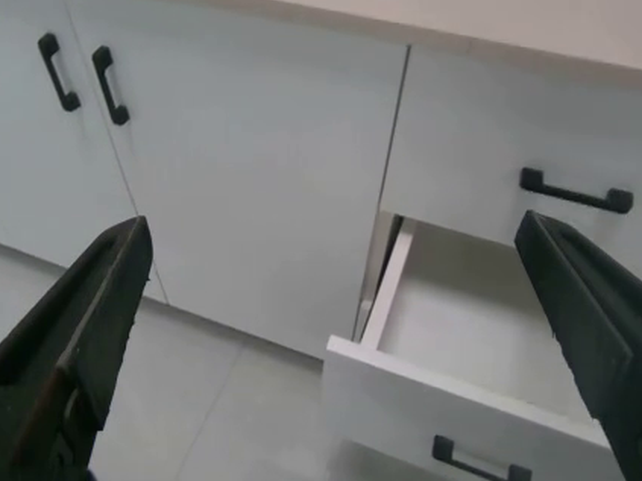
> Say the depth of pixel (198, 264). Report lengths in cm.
81.2
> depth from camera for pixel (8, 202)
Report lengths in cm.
87.3
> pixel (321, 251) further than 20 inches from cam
Yes.
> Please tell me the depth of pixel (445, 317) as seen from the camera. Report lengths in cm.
70.2
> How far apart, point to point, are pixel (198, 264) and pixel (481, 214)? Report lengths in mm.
463
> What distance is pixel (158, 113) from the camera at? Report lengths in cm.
59.8
